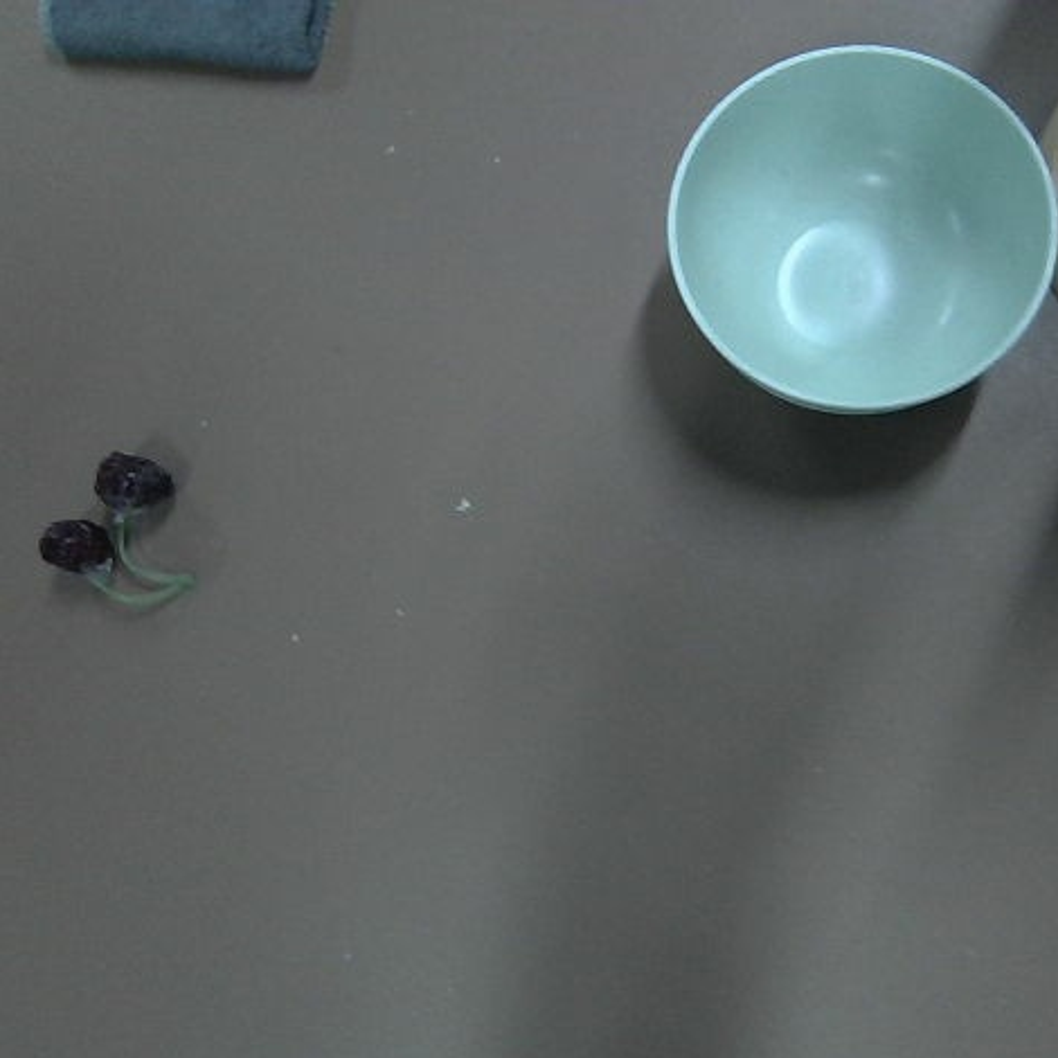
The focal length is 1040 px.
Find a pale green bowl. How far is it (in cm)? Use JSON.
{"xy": [865, 208], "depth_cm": 40.8}
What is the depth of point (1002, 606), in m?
0.393
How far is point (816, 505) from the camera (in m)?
0.404
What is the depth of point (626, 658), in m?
0.399
